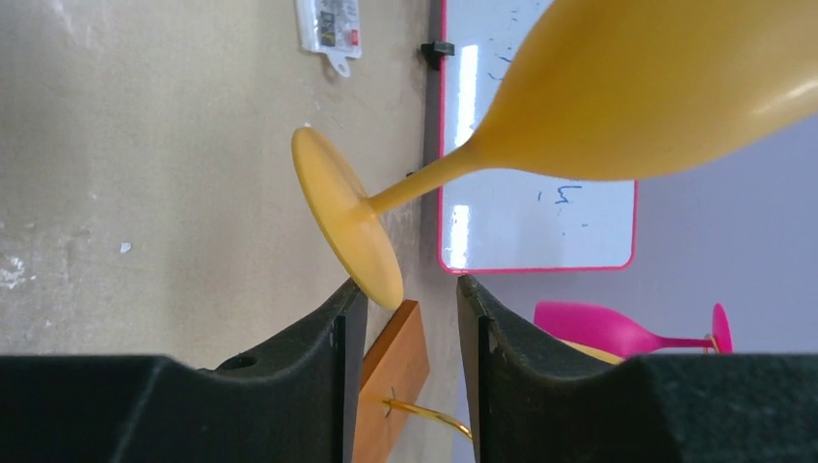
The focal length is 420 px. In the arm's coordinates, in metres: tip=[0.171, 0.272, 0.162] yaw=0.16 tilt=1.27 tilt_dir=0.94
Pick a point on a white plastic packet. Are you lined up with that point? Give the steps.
White plastic packet: at (339, 43)
Going straight down, the gripper lands at: (131, 248)
Gap right in the image ≈ 0.183 m
Gap up in the image ≈ 0.145 m
Image right, in the arm's axes = (cos(yaw), sin(yaw)) = (cos(0.16), sin(0.16)) = (0.987, 0.159)
Image up, in the arm's axes = (-sin(yaw), cos(yaw)) = (-0.159, 0.987)
Move = gap right * image right + gap up * image up = 0.183 * (0.987, 0.159) + 0.145 * (-0.159, 0.987) = (0.158, 0.172) m
Target = tip + move = (0.171, 0.272) + (0.158, 0.172) = (0.329, 0.444) m
Length of the move = sqrt(0.158^2 + 0.172^2) = 0.234 m
Lined up (within 0.02 m)? 0.234 >= 0.02, so no
